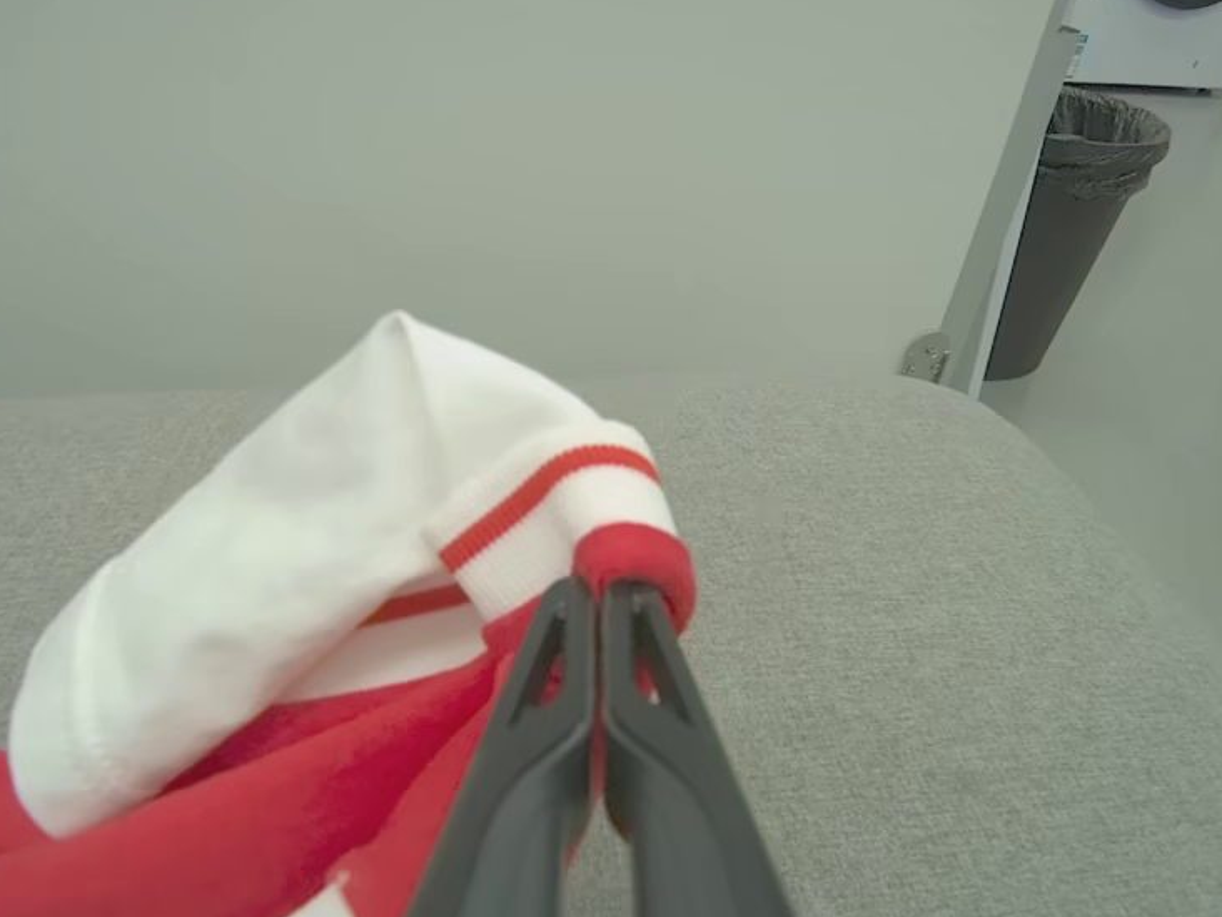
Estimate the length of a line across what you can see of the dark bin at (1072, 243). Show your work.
Real size ~ 35.0 cm
Edges: (1030, 371), (1121, 100)
Size in pixels = sqrt((1121 - 1030)**2 + (371 - 100)**2) = 286 px
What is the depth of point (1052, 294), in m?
0.997
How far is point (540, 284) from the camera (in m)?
0.618
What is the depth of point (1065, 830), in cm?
21.9
